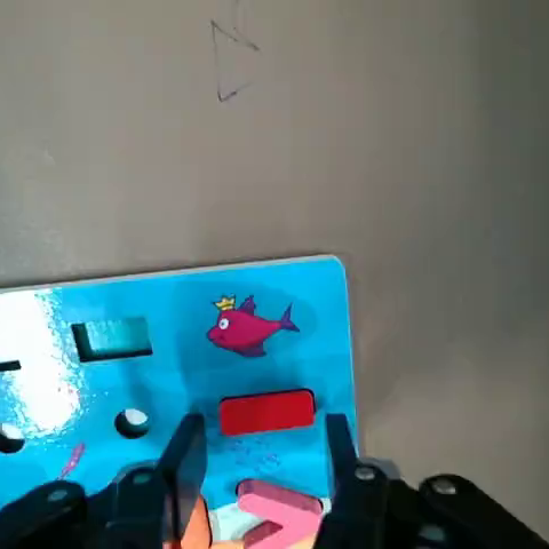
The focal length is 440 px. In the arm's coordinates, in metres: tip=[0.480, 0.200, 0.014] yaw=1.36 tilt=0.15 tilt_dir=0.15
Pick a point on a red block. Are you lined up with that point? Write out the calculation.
Red block: pixel (292, 408)
Spot straight below the gripper: (267, 427)
Offset right in the image ≈ 0.009 m
Offset up in the image ≈ 0.007 m
Image right, in the arm's axes = (cos(yaw), sin(yaw)) = (cos(1.36), sin(1.36)) = (0.209, 0.978)
Image up, in the arm's axes = (-sin(yaw), cos(yaw)) = (-0.978, 0.209)
Move = offset right × image right + offset up × image up = 0.009 × (0.209, 0.978) + 0.007 × (-0.978, 0.209) = (-0.005, 0.010) m
New position = tip + move = (0.480, 0.200) + (-0.005, 0.010) = (0.475, 0.210) m
Distance to move = √((-0.005)² + 0.010²) = 0.011 m
Lined up (within 0.02 m)? 0.011 < 0.02, so yes
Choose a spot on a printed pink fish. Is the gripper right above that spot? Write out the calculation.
Printed pink fish: pixel (240, 332)
Spot straight below the gripper: (267, 427)
Offset right in the image ≈ -0.009 m
Offset up in the image ≈ 0.035 m
Image right, in the arm's axes = (cos(yaw), sin(yaw)) = (cos(1.36), sin(1.36)) = (0.209, 0.978)
Image up, in the arm's axes = (-sin(yaw), cos(yaw)) = (-0.978, 0.209)
Move = offset right × image right + offset up × image up = -0.009 × (0.209, 0.978) + 0.035 × (-0.978, 0.209) = (-0.036, -0.001) m
New position = tip + move = (0.480, 0.200) + (-0.036, -0.001) = (0.444, 0.199) m
Distance to move = √((-0.036)² + (-0.001)²) = 0.036 m
Lined up (within 0.02 m)? 0.036 ≥ 0.02, so no
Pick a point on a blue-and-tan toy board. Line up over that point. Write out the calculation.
Blue-and-tan toy board: pixel (80, 353)
Spot straight below the gripper: (267, 427)
Offset right in the image ≈ -0.064 m
Offset up in the image ≈ 0.028 m
Image right, in the arm's axes = (cos(yaw), sin(yaw)) = (cos(1.36), sin(1.36)) = (0.209, 0.978)
Image up, in the arm's axes = (-sin(yaw), cos(yaw)) = (-0.978, 0.209)
Move = offset right × image right + offset up × image up = -0.064 × (0.209, 0.978) + 0.028 × (-0.978, 0.209) = (-0.041, -0.057) m
New position = tip + move = (0.480, 0.200) + (-0.041, -0.057) = (0.439, 0.143) m
Distance to move = √((-0.041)² + (-0.057)²) = 0.070 m
Lined up already (within 0.02 m)? 0.070 ≥ 0.02, so no
